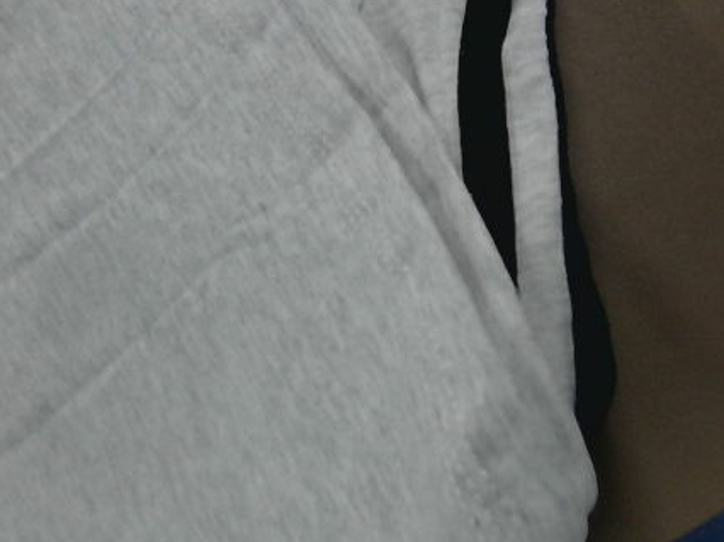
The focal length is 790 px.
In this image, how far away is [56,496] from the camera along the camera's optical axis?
221 millimetres

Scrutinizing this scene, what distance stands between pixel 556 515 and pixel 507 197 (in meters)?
0.078

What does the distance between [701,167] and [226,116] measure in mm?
126

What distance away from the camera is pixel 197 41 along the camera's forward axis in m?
0.221

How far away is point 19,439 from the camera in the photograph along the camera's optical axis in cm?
22.4

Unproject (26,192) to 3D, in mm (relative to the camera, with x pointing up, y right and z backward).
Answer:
(22, -95, -229)

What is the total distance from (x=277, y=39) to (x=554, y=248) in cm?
9.4

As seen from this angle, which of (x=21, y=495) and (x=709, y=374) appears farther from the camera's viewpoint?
(x=21, y=495)

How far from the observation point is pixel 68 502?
0.721ft

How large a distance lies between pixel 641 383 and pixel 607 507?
0.032 m

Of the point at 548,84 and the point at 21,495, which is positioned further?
the point at 21,495

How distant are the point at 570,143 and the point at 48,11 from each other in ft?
0.513

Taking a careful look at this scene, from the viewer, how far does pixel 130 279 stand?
22.1cm

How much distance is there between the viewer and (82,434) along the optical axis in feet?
0.722

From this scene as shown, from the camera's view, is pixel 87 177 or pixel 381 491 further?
pixel 87 177

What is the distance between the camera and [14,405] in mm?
224

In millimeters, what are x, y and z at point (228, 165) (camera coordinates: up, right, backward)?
(29, -36, -216)

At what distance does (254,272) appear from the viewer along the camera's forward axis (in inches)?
8.32

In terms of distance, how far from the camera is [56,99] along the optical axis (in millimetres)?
231

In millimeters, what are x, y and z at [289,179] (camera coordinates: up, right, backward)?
(25, -19, -211)

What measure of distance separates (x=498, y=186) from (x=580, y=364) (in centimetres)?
5.0
